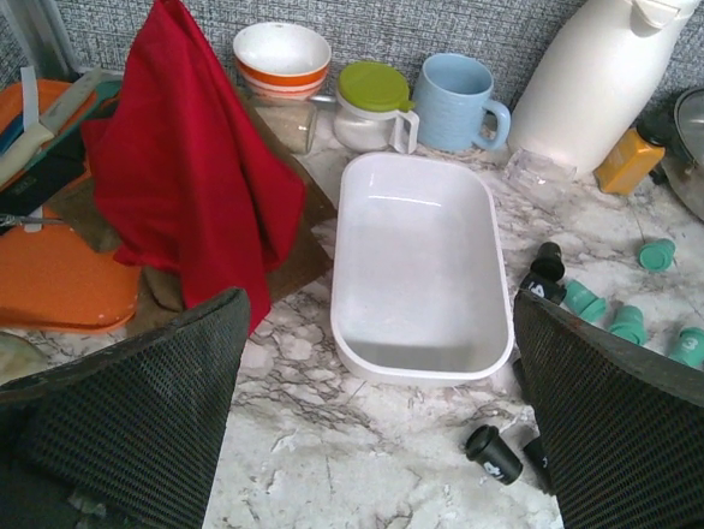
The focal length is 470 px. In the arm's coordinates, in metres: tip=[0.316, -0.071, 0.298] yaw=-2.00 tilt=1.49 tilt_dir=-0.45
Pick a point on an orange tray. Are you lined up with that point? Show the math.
Orange tray: at (60, 289)
Spot straight below the gripper: (310, 466)
Offset right in the image ≈ -0.238 m
Offset up in the image ≈ 0.138 m
Image right, in the arm's axes = (cos(yaw), sin(yaw)) = (cos(-2.00), sin(-2.00)) = (-0.416, -0.909)
Image up, in the arm's axes = (-sin(yaw), cos(yaw)) = (0.909, -0.416)
Move = offset right × image right + offset up × image up = -0.238 × (-0.416, -0.909) + 0.138 × (0.909, -0.416) = (0.224, 0.159) m
Target = tip + move = (0.316, -0.071) + (0.224, 0.159) = (0.540, 0.088) m
Length of the move = √(0.224² + 0.159²) = 0.275 m
Lined up (within 0.02 m)? 0.275 ≥ 0.02, so no
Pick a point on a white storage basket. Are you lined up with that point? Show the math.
White storage basket: at (415, 361)
Spot straight below the gripper: (310, 466)
Offset right in the image ≈ 0.091 m
Offset up in the image ≈ 0.094 m
Image right, in the arm's axes = (cos(yaw), sin(yaw)) = (cos(-2.00), sin(-2.00)) = (-0.416, -0.909)
Image up, in the arm's axes = (-sin(yaw), cos(yaw)) = (0.909, -0.416)
Move = offset right × image right + offset up × image up = 0.091 × (-0.416, -0.909) + 0.094 × (0.909, -0.416) = (0.048, -0.122) m
Target = tip + move = (0.316, -0.071) + (0.048, -0.122) = (0.364, -0.193) m
Length of the move = √(0.048² + (-0.122)²) = 0.131 m
Lined up (within 0.02 m)? 0.131 ≥ 0.02, so no
